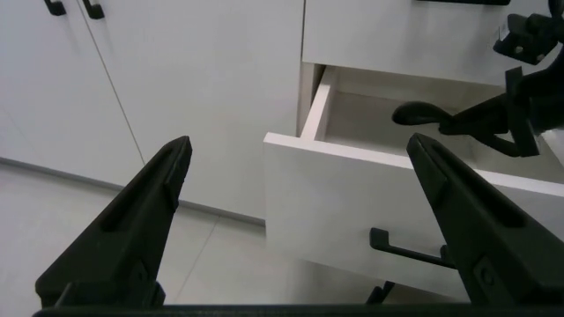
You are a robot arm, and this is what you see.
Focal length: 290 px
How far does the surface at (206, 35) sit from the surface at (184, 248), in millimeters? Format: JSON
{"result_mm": 516}
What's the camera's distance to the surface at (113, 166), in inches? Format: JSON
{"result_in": 27.2}
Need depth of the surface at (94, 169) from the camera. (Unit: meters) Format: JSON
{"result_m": 0.715}
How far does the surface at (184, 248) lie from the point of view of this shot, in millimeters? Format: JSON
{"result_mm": 721}
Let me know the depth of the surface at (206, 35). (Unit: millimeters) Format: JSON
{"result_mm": 437}
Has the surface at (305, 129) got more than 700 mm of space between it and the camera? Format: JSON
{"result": false}
